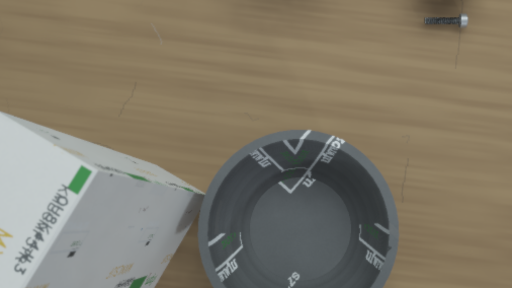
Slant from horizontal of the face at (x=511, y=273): 0°
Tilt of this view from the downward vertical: 9°
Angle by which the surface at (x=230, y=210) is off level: 61°
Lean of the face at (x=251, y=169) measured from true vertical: 24°
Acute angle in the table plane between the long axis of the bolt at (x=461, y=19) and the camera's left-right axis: 1°
